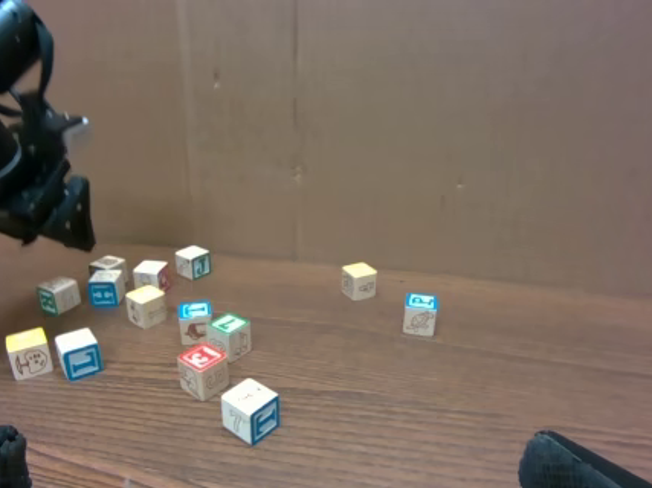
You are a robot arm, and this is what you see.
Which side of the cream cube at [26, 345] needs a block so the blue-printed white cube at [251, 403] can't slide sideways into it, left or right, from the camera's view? right
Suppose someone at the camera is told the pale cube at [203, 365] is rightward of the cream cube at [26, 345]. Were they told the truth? yes
